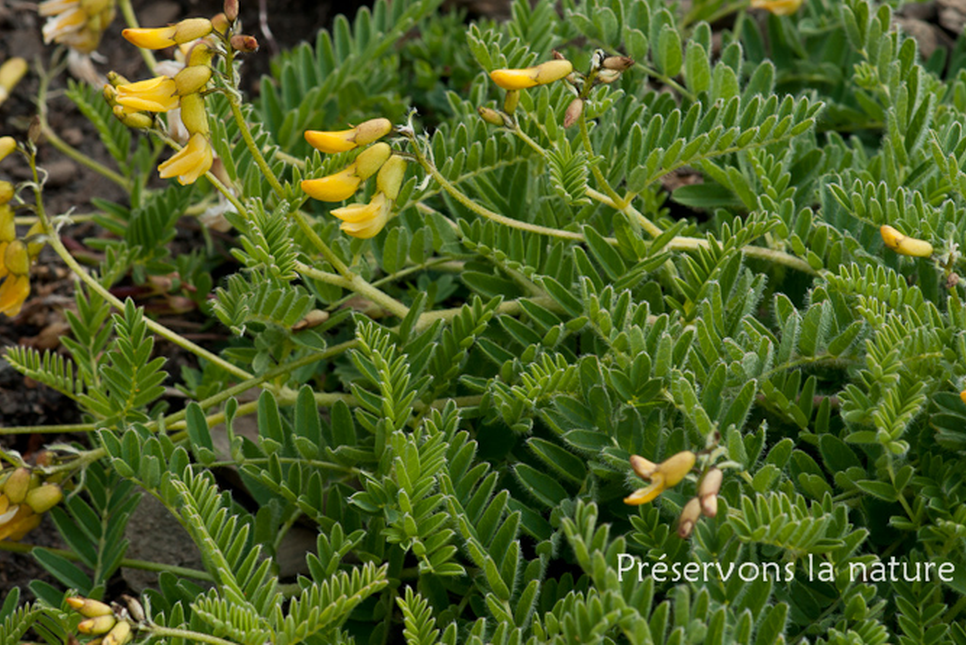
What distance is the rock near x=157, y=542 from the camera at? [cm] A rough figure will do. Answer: 28cm
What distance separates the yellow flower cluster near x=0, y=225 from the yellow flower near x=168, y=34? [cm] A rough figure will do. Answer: 5cm
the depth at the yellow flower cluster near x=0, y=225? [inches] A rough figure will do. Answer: 10in
